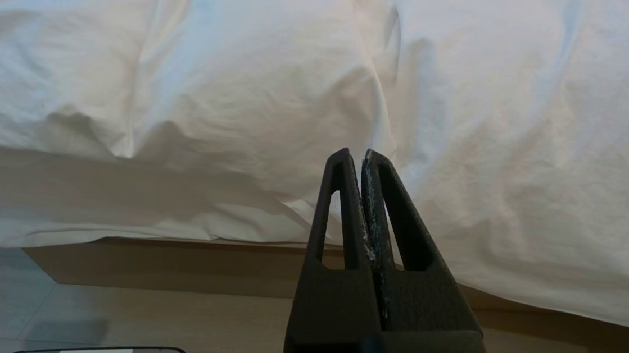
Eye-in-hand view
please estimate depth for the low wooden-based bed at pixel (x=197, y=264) About 71 cm.
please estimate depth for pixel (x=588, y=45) About 33 cm.
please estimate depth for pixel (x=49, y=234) About 55 cm.
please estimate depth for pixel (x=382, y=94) About 33 cm.
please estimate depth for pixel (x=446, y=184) About 33 cm.
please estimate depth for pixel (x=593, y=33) About 33 cm.
